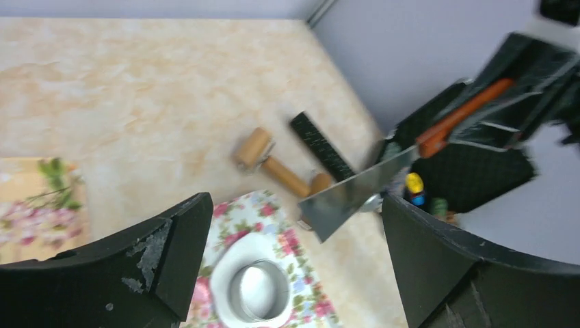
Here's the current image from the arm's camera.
**Question:** lateral offset of the yellow floral tray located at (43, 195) from the gripper fingers?
a: right 247 mm
b: left 247 mm
**Answer:** b

**Question:** Report the distance the yellow floral tray lies ahead of the fingertips along the gripper's heading.
a: 80 mm
b: 145 mm
**Answer:** a

